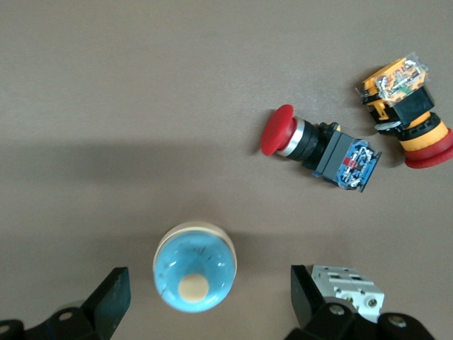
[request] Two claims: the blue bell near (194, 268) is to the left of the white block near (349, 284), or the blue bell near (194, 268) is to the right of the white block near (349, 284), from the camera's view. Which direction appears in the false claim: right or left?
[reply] Right.
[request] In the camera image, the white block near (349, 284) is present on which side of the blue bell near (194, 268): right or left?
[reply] Right.
